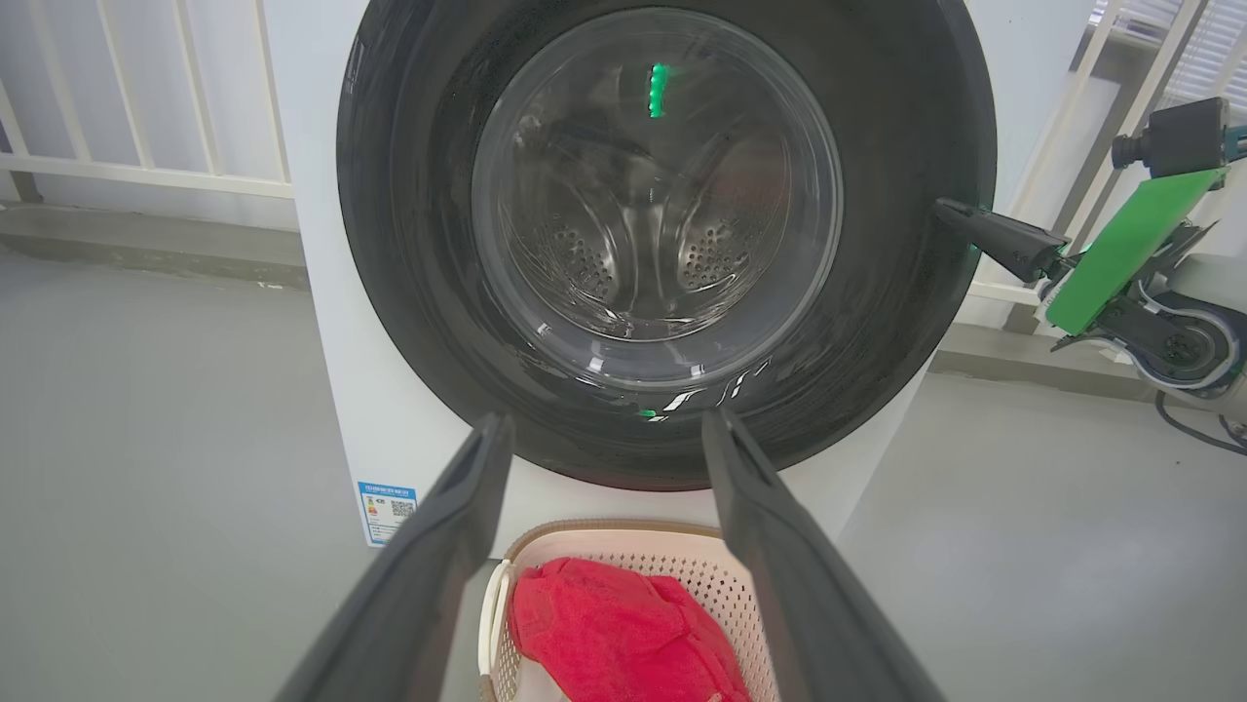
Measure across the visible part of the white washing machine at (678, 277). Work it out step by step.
True size ≈ 56.7 cm
Edge pixels: (310, 277), (969, 277)
Apparent size = 969 - 310 = 659 px
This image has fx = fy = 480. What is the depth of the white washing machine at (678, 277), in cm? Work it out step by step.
Depth = focal length × true size / apparent size = 480 × 56.7 / 659 = 41.3 cm
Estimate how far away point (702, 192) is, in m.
0.424
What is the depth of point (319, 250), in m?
0.410
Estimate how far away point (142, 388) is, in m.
0.725
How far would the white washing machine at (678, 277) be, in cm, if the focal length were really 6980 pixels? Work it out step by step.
Depth = focal length × true size / apparent size = 6980 × 56.7 / 659 = 600.6 cm
